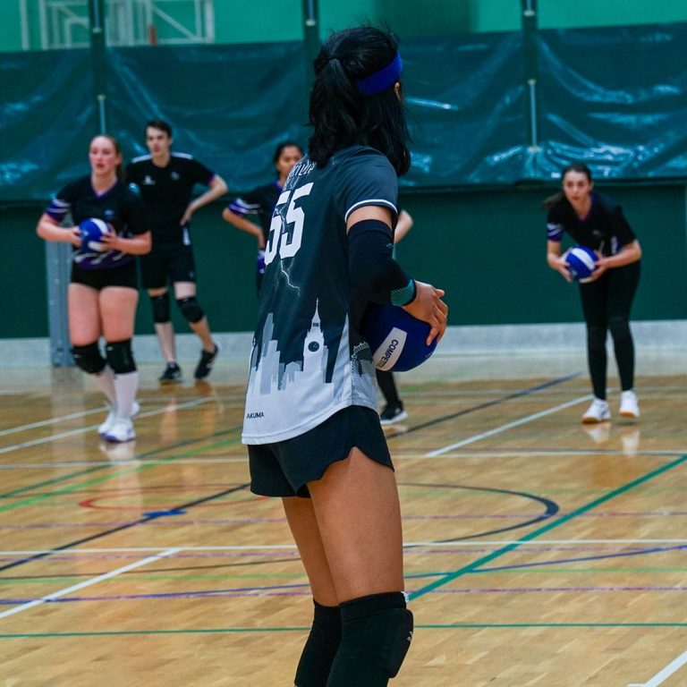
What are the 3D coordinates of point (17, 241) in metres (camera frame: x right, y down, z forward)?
(-3.36, -1.05, 31.65)

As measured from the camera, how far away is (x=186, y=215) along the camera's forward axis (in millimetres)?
26765

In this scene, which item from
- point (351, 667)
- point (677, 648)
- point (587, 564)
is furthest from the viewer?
point (587, 564)

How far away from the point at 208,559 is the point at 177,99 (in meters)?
19.0

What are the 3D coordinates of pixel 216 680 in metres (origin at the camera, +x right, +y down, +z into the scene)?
(-0.36, 0.95, 8.63)

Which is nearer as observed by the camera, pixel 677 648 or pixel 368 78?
pixel 368 78

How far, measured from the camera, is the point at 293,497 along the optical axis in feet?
20.6

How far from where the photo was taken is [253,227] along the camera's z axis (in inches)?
984

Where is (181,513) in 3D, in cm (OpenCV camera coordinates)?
(-75, 79, 1424)

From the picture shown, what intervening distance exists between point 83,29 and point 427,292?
25.5m

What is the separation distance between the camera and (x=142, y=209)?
18.5m

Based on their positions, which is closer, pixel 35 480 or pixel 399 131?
pixel 399 131

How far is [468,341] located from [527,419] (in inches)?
406

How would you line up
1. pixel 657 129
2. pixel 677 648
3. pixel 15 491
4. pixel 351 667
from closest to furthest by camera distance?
pixel 351 667 < pixel 677 648 < pixel 15 491 < pixel 657 129

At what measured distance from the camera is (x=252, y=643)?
937 centimetres

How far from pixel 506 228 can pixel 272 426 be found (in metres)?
24.2

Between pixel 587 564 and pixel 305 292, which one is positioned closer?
pixel 305 292

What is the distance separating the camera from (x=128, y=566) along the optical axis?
11877 millimetres

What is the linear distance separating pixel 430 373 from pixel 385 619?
20.8m

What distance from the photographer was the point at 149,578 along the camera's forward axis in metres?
11.4

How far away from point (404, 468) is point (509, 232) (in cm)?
1390

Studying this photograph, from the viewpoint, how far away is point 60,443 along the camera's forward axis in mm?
19684

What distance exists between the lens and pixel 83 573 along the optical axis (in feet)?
38.5
